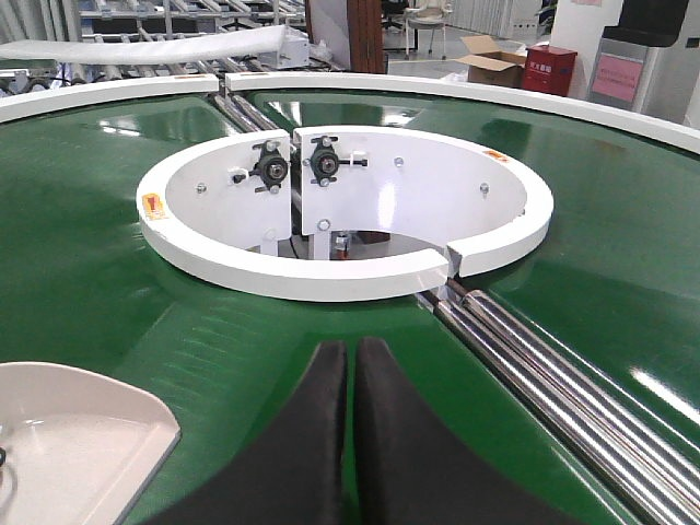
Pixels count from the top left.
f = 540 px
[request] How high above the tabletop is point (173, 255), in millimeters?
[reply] 22 mm
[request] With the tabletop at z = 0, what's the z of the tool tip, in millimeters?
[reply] 279 mm
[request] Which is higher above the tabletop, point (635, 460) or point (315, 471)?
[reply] point (315, 471)
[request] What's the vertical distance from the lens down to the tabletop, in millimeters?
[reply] 363 mm
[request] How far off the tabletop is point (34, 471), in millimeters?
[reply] 0 mm
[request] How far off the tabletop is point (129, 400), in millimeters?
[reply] 25 mm
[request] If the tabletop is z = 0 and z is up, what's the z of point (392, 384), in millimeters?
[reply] 291 mm
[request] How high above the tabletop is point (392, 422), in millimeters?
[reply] 294 mm
